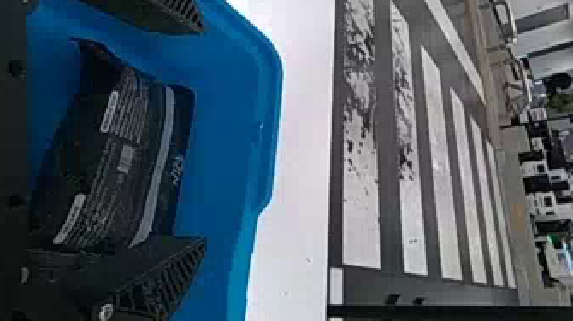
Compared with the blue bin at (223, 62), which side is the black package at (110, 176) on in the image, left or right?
left
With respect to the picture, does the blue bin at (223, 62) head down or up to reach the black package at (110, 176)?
down
